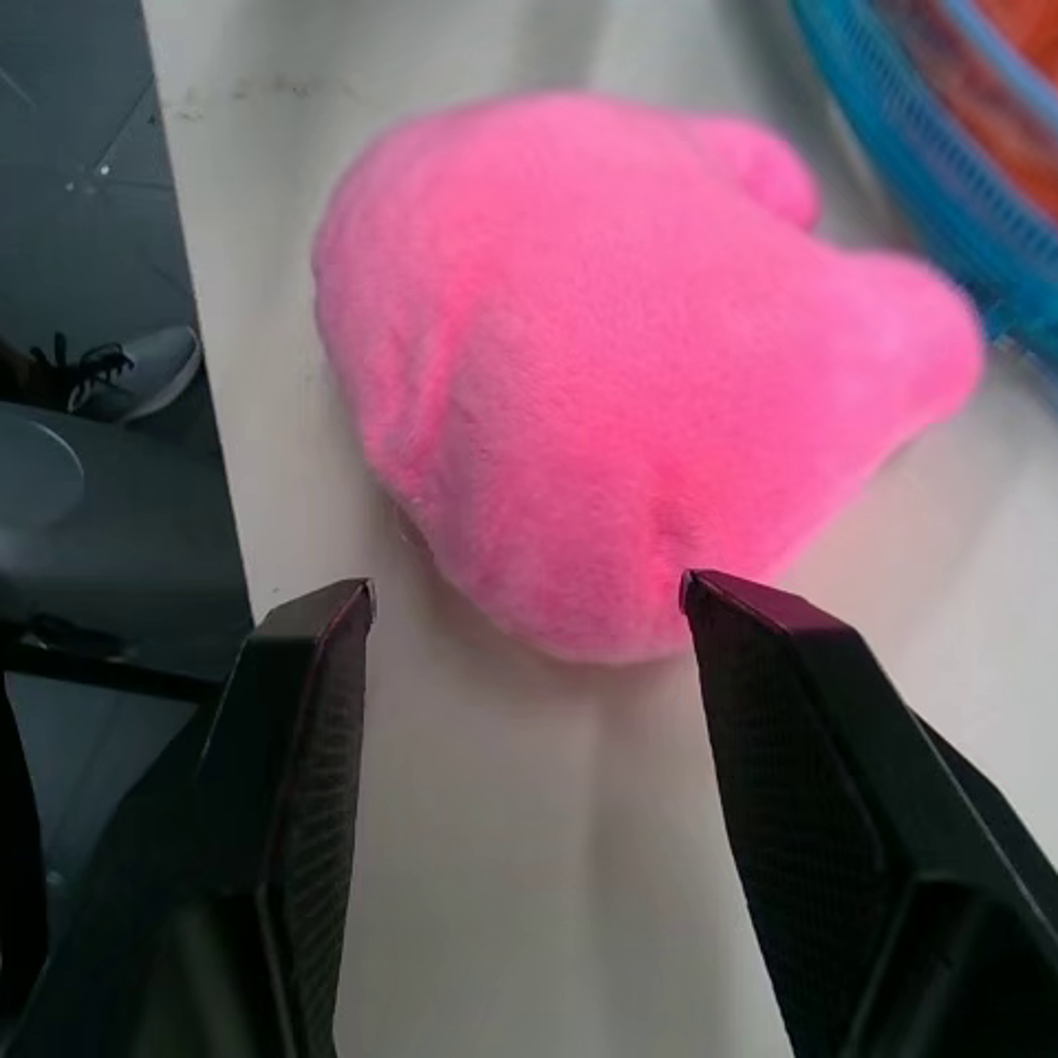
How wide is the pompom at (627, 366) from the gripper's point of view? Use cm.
7.9

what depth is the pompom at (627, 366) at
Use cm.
11.1

